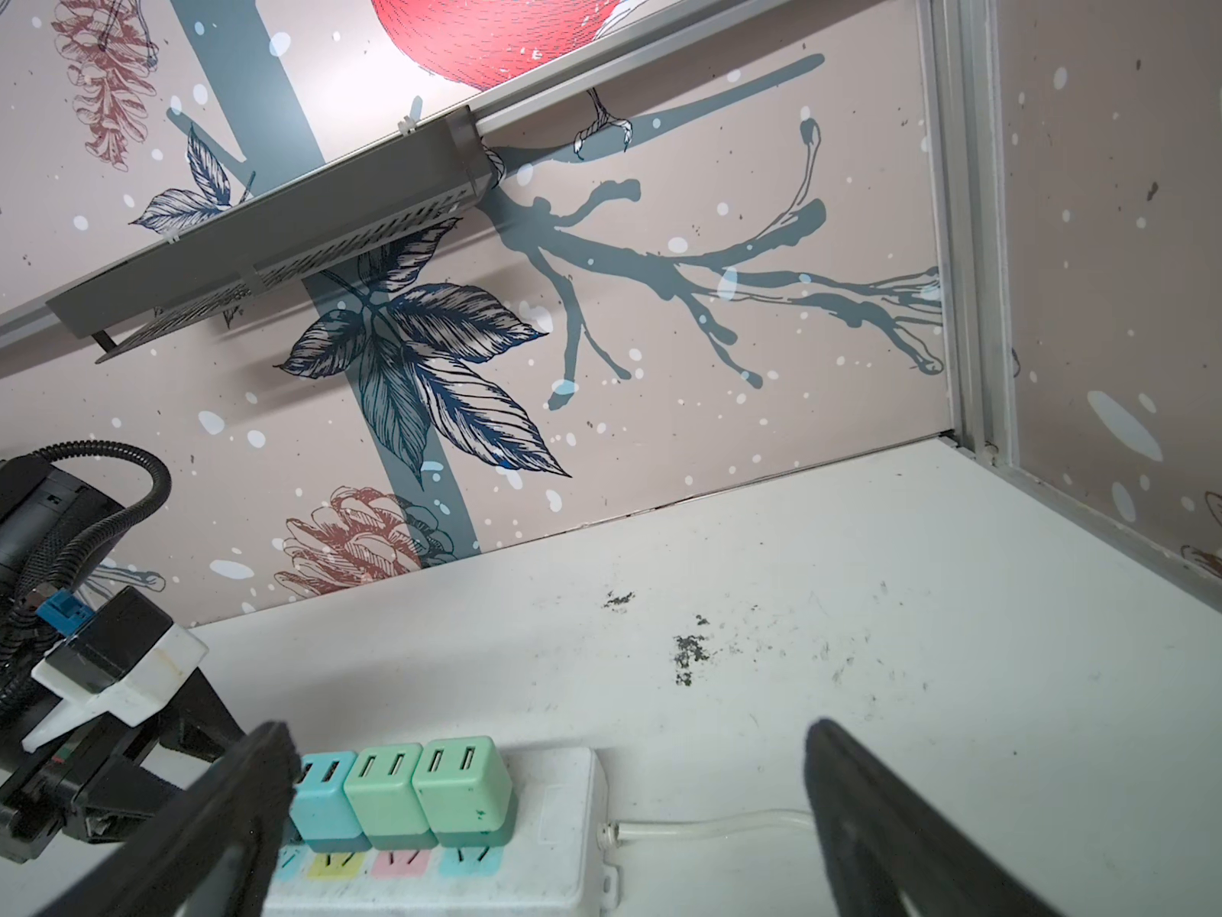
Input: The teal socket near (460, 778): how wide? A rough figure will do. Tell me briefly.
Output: For the teal socket near (460, 778), the width is 47 mm.
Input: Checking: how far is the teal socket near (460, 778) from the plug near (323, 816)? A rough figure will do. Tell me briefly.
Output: The distance of the teal socket near (460, 778) from the plug near (323, 816) is about 88 mm.
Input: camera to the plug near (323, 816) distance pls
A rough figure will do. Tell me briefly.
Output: The camera sees the plug near (323, 816) at a depth of 274 mm.
